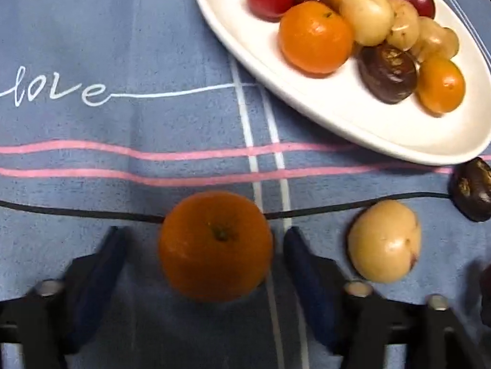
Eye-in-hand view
is the large orange mandarin @ column 215, row 244 thinner than 6 cm across
(yes/no)
Yes.
I'd like the distance from the camera to the large orange mandarin @ column 215, row 244. A rough figure will do.
About 10 cm.
What's the z-distance of the white plate @ column 337, row 101 from the camera? A rough figure will do.
About 16 cm.
